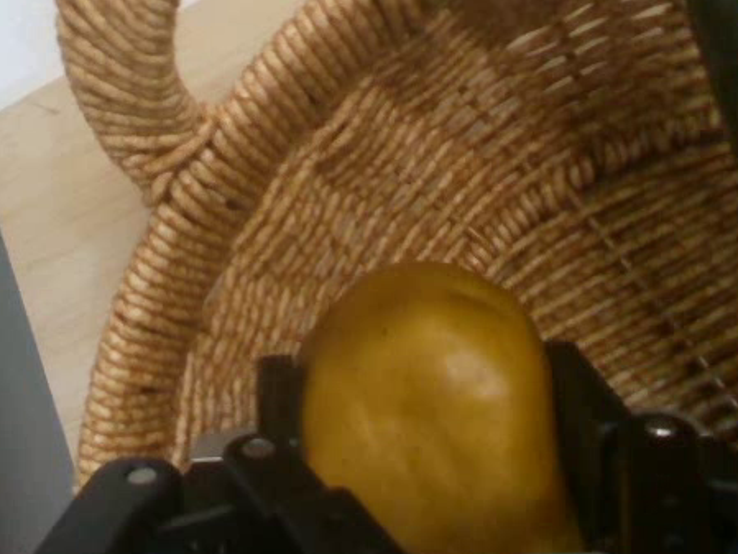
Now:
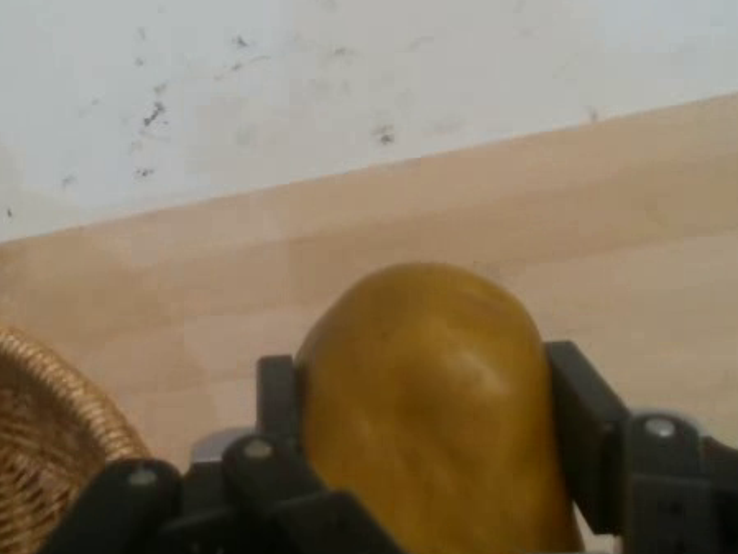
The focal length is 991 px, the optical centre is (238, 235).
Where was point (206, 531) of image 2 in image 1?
moved
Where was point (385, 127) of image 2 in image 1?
out of view
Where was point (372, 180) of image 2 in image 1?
out of view
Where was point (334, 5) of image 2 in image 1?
out of view
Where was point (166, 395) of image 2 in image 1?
out of view
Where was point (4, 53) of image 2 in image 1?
out of view
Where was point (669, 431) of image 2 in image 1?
on the gripper
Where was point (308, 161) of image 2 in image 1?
out of view
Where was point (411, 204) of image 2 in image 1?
out of view
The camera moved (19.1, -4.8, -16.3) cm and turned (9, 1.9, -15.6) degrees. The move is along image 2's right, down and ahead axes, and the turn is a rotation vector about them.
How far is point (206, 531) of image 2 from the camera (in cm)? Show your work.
Same point in image 1: it moved, so can't triangulate
Estimated depth ~ 12.8 cm
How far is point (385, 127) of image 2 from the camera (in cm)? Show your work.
Same point in image 1: out of view, so can't triangulate
Estimated depth ~ 38.4 cm
